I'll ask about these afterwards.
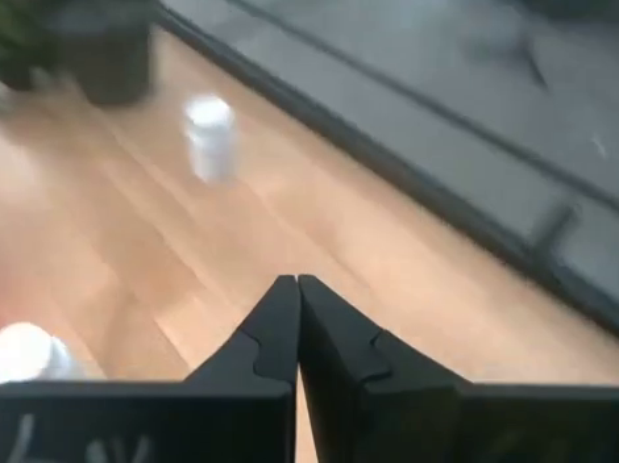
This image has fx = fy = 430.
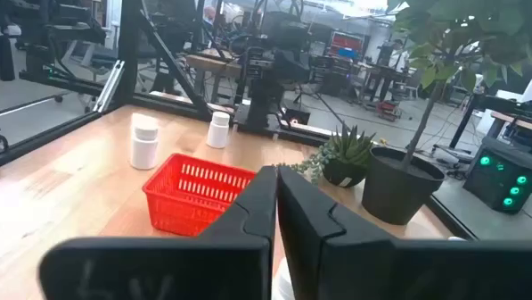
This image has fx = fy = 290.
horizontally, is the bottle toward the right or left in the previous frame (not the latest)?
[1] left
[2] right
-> [1] left
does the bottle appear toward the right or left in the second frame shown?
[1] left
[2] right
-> [1] left
